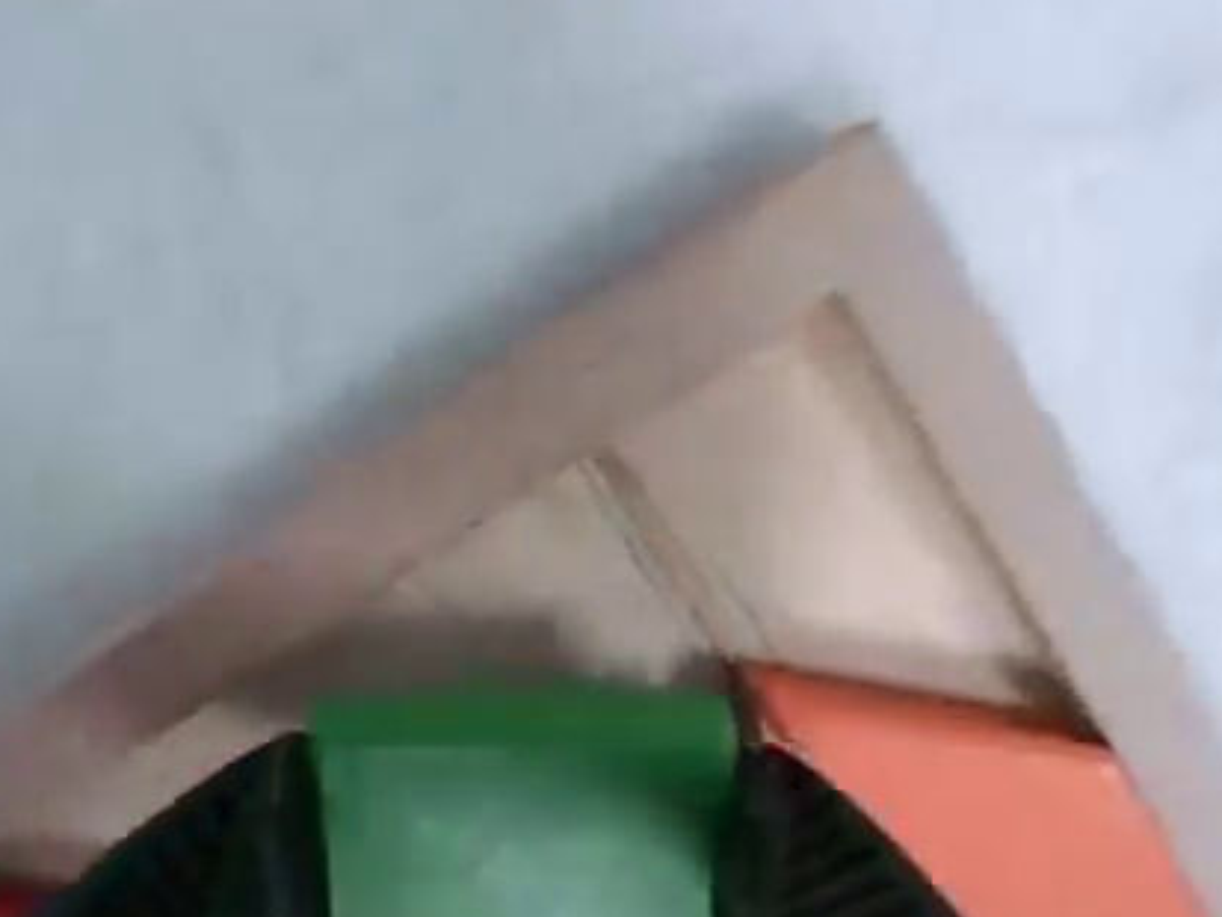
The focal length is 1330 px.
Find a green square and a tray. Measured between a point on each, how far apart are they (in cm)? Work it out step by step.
Green square: pixel (516, 912), depth: about 11.8 cm
Tray: pixel (353, 536), depth: about 11.7 cm
Gap in the image plane: about 3.6 cm
Depth gap = 11.8 - 11.7 = 0.1 cm
Total distance = sqrt(gap in the image plane^2 + depth gap^2) = sqrt(3.6^2 + 0.1^2) = 3.6 cm
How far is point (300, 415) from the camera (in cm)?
12.1
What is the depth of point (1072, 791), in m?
0.122
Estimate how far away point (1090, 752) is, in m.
0.122
